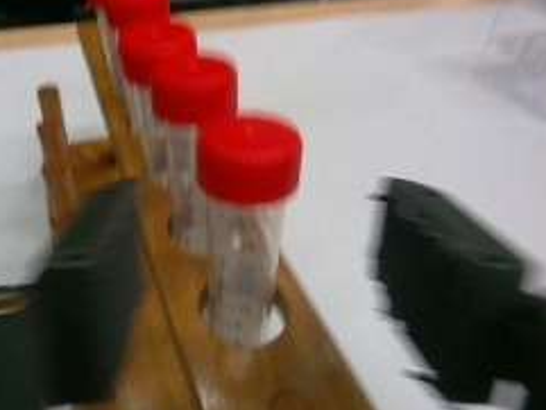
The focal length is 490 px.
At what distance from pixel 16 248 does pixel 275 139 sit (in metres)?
0.196

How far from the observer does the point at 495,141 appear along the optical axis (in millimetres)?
359

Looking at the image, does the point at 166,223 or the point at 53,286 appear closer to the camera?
the point at 53,286

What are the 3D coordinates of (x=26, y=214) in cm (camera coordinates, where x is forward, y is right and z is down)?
(25.6, -13.6, 0.5)

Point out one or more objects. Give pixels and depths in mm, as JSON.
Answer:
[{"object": "wooden rack", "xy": [279, 404], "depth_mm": 104}]

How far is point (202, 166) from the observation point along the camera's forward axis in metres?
0.097

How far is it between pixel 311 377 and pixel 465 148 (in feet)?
0.913

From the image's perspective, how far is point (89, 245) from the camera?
71 millimetres

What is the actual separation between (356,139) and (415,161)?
41 millimetres

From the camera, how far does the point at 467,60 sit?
1.514ft

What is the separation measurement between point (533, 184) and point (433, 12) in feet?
0.966

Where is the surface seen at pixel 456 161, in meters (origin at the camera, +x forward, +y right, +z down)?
(0.335, 0.118, -0.028)

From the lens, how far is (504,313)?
7.5 cm

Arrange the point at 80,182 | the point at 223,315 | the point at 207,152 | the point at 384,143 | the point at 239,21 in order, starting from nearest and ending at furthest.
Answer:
the point at 207,152 → the point at 223,315 → the point at 80,182 → the point at 384,143 → the point at 239,21

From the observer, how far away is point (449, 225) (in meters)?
0.084

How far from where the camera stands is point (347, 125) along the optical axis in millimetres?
356

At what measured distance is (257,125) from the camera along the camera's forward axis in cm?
9.0

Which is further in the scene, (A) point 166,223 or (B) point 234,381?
(A) point 166,223
